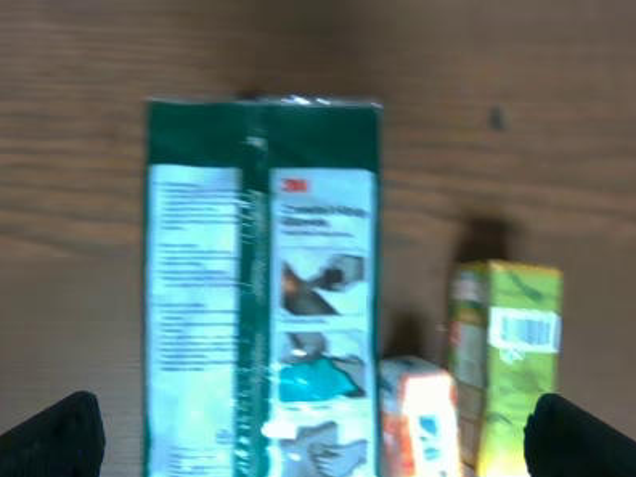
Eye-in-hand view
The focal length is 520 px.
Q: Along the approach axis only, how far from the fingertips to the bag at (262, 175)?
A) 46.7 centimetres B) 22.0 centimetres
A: B) 22.0 centimetres
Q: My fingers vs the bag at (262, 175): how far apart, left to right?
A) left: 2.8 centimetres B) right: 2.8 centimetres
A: A) left: 2.8 centimetres
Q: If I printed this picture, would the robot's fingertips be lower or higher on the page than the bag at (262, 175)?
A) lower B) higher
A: A) lower
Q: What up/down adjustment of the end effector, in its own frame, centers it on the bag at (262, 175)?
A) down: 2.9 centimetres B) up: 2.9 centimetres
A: A) down: 2.9 centimetres
